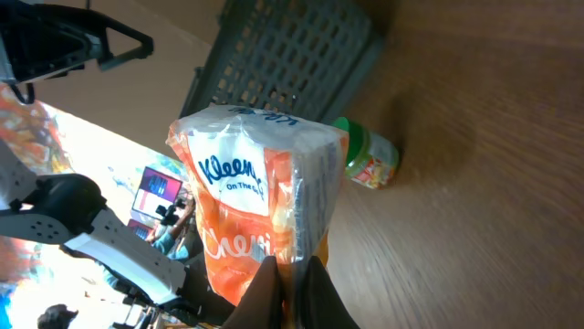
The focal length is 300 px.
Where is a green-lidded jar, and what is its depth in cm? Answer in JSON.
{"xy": [371, 154], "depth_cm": 35.3}
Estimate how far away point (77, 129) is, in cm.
287.5
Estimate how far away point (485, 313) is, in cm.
21.2
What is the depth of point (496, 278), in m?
0.216
